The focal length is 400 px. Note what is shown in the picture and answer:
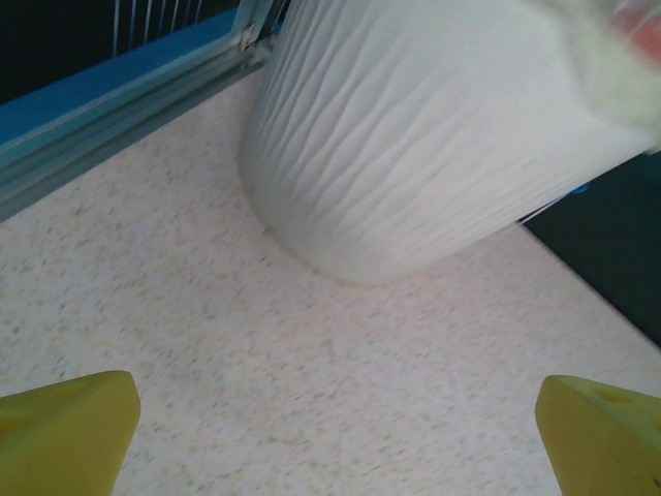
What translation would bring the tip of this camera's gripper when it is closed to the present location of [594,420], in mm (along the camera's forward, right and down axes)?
(-19, 48, -2)

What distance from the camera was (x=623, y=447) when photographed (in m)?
0.067

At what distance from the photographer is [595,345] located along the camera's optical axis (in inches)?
19.17

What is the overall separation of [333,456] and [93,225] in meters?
0.224

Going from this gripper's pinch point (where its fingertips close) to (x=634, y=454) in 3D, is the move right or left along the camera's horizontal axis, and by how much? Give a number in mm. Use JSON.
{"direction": "right", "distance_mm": 48}

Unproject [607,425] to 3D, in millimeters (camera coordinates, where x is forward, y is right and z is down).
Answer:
(70, 49, 31)

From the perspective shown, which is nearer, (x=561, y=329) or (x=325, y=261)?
(x=325, y=261)

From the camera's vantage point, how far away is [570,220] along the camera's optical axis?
50.6cm

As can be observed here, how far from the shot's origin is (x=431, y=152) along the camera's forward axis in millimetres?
212

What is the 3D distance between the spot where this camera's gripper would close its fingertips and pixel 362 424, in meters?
0.223

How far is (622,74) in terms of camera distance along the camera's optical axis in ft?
0.512

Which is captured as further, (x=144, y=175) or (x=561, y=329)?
(x=561, y=329)

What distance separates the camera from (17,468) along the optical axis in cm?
6.1

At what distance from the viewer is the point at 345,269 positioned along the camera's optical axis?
1.062ft

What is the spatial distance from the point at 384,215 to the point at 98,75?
0.269 metres

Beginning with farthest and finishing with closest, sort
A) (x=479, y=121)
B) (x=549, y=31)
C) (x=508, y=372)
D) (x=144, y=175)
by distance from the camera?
(x=508, y=372) > (x=144, y=175) > (x=479, y=121) > (x=549, y=31)

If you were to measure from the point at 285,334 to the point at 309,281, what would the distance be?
51mm

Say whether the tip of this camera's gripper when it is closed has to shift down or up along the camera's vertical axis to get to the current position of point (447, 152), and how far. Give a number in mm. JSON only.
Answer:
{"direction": "up", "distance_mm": 84}

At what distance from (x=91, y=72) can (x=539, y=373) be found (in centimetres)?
50.6

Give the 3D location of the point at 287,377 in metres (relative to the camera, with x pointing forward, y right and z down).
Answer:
(0.283, -0.030, 0.092)

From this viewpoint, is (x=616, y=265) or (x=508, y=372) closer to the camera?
(x=508, y=372)

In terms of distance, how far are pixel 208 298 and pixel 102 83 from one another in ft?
0.673

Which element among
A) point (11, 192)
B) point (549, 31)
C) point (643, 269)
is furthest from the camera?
point (643, 269)

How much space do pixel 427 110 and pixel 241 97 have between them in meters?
0.252

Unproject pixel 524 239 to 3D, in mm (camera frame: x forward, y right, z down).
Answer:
(522, 253, -11)

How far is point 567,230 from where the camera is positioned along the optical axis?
20.35 inches

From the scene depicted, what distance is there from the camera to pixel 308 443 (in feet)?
0.879
